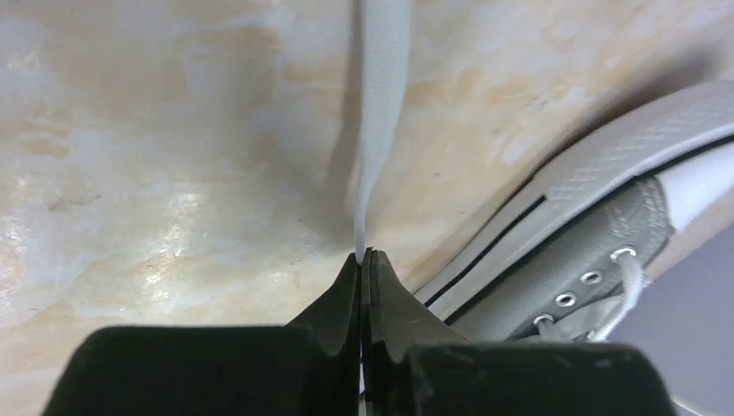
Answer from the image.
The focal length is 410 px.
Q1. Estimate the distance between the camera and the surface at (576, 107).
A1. approximately 155 mm

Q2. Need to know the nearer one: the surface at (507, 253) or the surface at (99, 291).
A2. the surface at (99, 291)

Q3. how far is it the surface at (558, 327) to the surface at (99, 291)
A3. approximately 186 mm

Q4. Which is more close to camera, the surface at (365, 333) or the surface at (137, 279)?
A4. the surface at (365, 333)

